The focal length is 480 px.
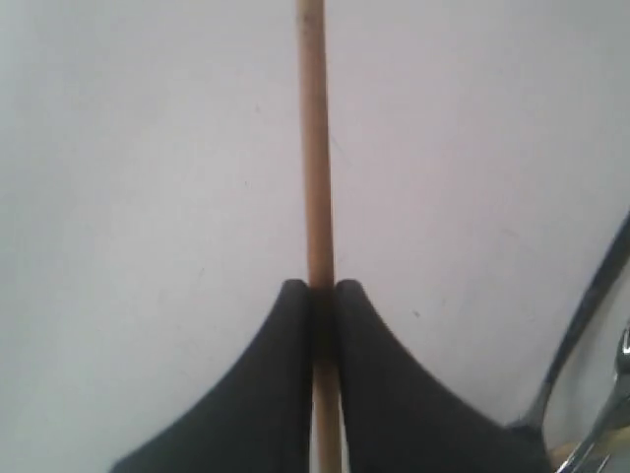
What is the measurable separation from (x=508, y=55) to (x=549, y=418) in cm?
18.6

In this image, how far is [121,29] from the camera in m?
0.288

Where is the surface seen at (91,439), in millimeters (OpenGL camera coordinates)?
(-104, -105, -230)

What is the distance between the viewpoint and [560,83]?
264 millimetres

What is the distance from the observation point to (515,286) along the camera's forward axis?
0.238 meters

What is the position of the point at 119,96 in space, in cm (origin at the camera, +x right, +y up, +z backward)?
(-11.0, 6.8, -27.7)

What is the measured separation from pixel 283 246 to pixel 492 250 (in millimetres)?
105

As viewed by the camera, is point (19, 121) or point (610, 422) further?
point (19, 121)

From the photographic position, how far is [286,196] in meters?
0.256

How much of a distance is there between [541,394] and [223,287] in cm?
15.8

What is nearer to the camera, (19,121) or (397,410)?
(397,410)

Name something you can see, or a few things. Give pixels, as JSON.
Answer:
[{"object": "wooden chopstick", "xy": [315, 148]}]

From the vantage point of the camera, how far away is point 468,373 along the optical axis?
0.228 meters

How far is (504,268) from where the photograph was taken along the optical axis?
0.788 feet

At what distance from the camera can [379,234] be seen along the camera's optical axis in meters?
0.248

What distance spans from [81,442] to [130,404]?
0.092ft

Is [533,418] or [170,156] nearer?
[533,418]

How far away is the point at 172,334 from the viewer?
0.241m
